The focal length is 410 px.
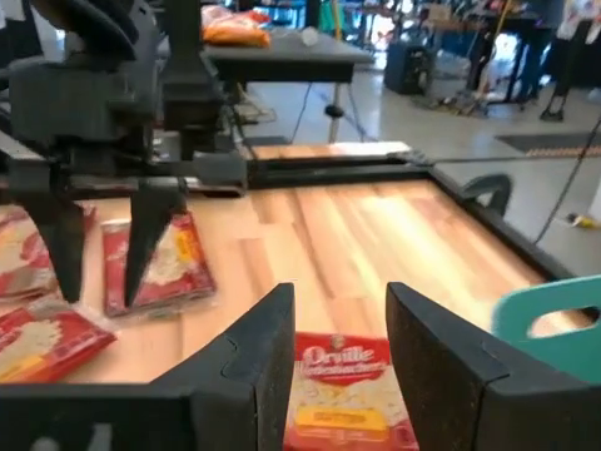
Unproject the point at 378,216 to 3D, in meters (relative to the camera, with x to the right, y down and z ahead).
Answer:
(0.108, -0.013, 0.560)

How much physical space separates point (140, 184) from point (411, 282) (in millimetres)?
300

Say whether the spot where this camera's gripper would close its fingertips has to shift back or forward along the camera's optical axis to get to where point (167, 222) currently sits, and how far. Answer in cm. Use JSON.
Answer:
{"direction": "forward", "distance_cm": 15.8}

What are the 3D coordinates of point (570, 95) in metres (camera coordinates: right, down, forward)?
(3.401, -1.632, 5.017)

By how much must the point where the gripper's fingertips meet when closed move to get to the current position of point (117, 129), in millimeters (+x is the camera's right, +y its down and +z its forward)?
(-112, -71, 112)

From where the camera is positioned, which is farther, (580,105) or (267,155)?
(580,105)

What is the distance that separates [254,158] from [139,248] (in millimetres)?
425

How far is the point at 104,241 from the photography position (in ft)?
1.50

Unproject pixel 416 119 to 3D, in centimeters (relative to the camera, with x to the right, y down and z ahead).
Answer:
(113.9, -103.8, 396.3)

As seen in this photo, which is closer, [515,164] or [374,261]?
[374,261]

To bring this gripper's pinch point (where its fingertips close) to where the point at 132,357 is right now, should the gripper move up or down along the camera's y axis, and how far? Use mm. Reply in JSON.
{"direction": "down", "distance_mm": 90}

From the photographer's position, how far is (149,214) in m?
0.26

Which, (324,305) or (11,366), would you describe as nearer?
(11,366)

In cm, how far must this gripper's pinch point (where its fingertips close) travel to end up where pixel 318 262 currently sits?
35.3

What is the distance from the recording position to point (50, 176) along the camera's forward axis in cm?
24.1

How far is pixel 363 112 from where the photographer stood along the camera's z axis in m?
4.08

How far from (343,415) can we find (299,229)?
0.27 meters

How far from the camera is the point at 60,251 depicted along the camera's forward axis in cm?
25.3

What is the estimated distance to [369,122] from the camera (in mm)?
3802

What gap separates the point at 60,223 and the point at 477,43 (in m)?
5.03

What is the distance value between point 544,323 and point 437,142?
3301mm

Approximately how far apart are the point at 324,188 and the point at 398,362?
1.773 feet

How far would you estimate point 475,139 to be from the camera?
11.676 feet

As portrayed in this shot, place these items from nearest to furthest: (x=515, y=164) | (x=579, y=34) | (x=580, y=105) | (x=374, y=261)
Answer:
(x=374, y=261) < (x=515, y=164) < (x=579, y=34) < (x=580, y=105)

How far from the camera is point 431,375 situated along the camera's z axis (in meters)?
0.08

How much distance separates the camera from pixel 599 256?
2085 mm

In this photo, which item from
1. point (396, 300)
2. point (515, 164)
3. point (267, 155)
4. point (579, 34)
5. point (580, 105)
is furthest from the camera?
point (580, 105)
